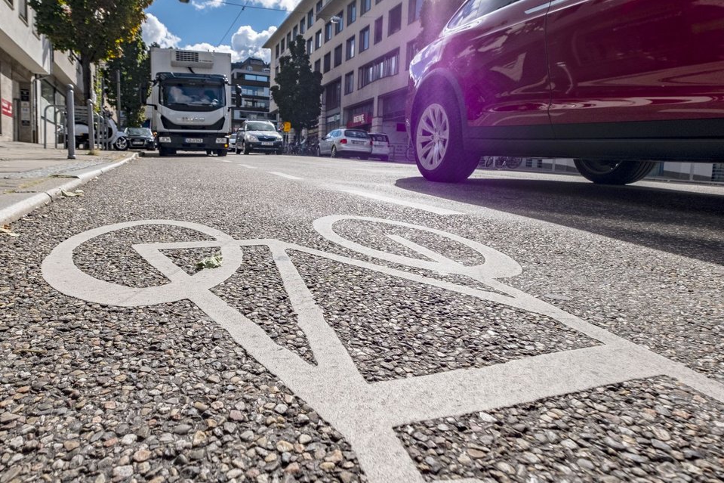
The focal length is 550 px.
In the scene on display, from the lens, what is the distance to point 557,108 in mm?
4534

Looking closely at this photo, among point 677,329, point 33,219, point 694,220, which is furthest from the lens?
point 694,220

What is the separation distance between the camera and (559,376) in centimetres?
134

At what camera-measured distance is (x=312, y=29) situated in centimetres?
5911

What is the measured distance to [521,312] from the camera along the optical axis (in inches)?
71.5

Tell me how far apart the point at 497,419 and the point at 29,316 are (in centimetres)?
136

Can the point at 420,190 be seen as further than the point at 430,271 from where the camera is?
Yes

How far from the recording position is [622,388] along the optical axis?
129 centimetres

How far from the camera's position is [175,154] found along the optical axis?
2087 cm

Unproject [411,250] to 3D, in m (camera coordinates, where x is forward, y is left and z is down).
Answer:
(2.70, -0.24, 0.04)

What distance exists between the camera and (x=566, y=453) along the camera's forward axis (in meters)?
1.02

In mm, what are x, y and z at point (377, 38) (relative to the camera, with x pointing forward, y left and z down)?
(42500, -1196, -15711)

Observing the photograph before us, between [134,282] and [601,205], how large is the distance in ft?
13.5

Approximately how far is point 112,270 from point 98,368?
0.94m

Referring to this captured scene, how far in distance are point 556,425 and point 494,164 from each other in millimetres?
22937

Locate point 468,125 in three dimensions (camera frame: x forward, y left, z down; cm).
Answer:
(550, -105, -115)

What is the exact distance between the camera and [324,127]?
57013mm

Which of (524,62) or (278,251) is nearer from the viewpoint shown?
(278,251)

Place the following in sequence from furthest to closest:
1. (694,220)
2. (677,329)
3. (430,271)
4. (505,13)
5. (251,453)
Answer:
(505,13) > (694,220) > (430,271) > (677,329) > (251,453)

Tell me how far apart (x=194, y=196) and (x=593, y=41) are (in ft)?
11.0

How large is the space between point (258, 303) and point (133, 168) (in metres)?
8.53

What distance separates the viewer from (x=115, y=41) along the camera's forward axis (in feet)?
53.8

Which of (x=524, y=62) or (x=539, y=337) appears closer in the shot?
(x=539, y=337)
